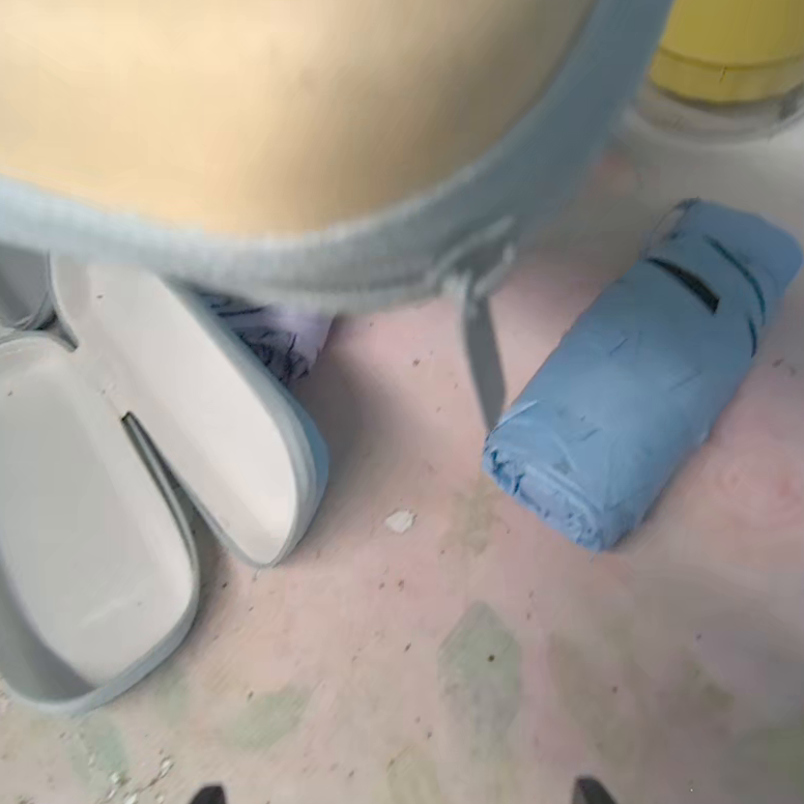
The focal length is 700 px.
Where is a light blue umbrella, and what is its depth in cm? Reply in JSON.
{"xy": [645, 369], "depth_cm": 26.6}
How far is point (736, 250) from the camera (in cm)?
29.5
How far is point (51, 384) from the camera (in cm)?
35.3
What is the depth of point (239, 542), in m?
0.292
